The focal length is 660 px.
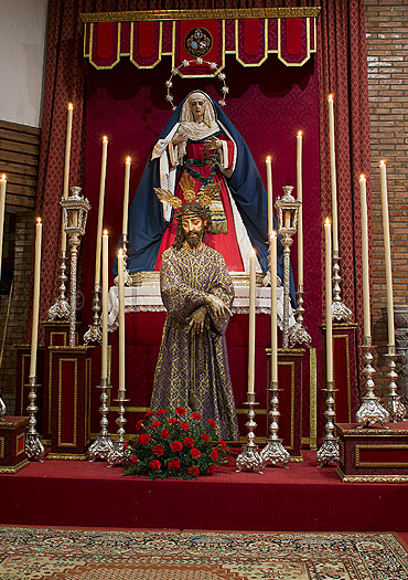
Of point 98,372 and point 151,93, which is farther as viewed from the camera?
point 151,93

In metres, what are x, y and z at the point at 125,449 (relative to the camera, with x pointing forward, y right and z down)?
(3.81, -0.46, 0.92)

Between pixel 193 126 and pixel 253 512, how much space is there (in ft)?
11.8

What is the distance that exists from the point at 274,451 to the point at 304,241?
2.88 metres

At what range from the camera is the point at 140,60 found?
6.20 metres

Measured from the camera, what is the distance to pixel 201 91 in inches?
238

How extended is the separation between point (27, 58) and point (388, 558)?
5.70 meters

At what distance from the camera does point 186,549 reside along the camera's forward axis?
9.92ft

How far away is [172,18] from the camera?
6.17 metres

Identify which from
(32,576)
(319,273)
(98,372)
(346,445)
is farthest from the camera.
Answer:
(319,273)

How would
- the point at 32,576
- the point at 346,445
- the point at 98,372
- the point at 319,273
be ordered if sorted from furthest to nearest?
the point at 319,273 → the point at 98,372 → the point at 346,445 → the point at 32,576

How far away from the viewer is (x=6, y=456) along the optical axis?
356 cm

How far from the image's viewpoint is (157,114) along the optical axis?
6.48 metres

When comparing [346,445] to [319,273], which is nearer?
[346,445]

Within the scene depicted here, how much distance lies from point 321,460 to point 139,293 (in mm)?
1819

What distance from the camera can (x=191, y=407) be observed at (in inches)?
165

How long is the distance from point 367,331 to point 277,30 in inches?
145

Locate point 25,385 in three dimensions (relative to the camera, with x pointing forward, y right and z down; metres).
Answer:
(4.96, -1.35, 0.72)

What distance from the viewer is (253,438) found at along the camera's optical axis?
3660mm

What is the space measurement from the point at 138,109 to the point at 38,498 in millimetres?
4210

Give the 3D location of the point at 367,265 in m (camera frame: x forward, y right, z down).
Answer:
(3.67, 0.91, -0.14)

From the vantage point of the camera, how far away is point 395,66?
666 cm

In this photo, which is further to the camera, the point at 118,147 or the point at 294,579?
the point at 118,147
